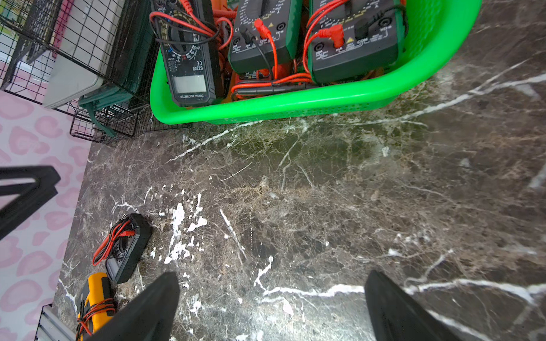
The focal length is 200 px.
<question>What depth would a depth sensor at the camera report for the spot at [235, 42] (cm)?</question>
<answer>approximately 23.2cm</answer>
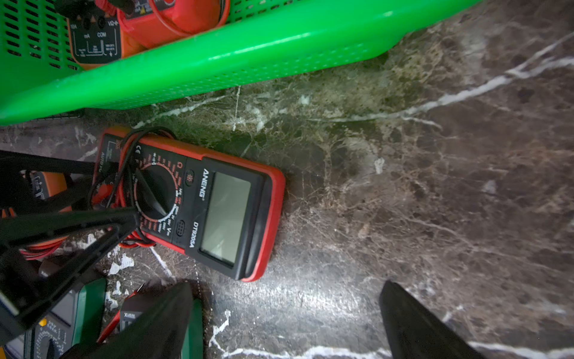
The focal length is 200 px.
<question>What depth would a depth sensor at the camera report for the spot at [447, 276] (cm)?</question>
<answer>approximately 14.0cm</answer>
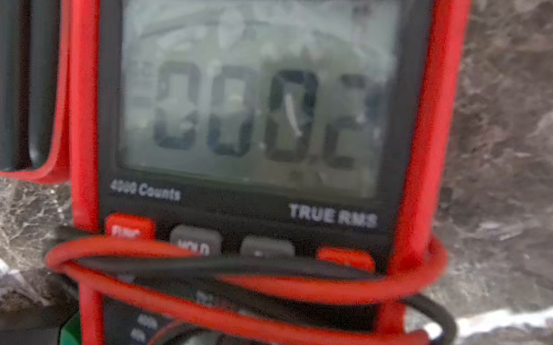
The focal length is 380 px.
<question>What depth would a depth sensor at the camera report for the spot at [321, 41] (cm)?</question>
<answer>approximately 7.3cm</answer>
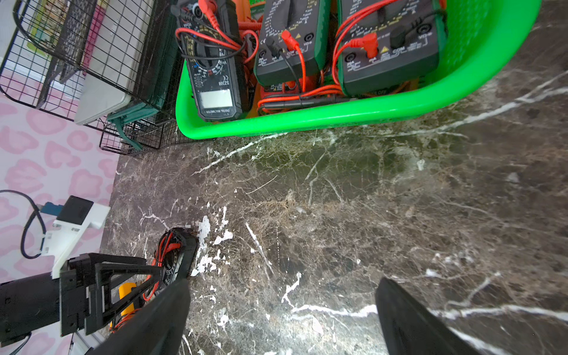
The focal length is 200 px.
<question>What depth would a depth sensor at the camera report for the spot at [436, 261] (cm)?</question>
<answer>approximately 19.1cm</answer>
